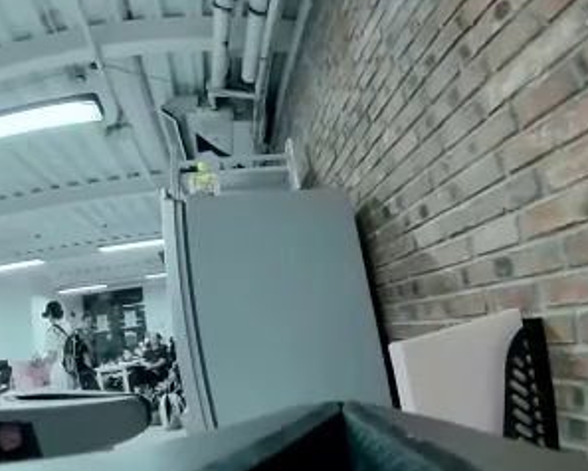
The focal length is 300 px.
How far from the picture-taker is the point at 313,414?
3.68 inches

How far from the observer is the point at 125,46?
146.3 cm

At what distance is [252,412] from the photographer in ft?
2.240

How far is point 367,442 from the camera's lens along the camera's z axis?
0.080 metres

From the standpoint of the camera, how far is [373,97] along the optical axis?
833mm

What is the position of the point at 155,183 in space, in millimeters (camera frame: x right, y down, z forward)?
(-1468, -560, 3097)

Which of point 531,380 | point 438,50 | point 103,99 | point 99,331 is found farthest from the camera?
point 99,331

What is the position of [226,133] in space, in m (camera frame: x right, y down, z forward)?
(-0.507, -0.754, 2.194)

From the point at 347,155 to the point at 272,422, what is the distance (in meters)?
1.046

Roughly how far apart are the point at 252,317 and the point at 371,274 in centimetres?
43.0

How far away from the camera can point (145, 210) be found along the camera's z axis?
3.720m

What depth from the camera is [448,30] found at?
1.646 feet

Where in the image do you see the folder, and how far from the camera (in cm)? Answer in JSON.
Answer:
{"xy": [458, 373], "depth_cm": 35.8}

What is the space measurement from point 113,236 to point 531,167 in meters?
4.654

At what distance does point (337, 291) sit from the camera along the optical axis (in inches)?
32.18

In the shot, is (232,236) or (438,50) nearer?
(438,50)

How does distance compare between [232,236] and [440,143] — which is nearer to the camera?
[440,143]

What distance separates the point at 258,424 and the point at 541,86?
0.540m
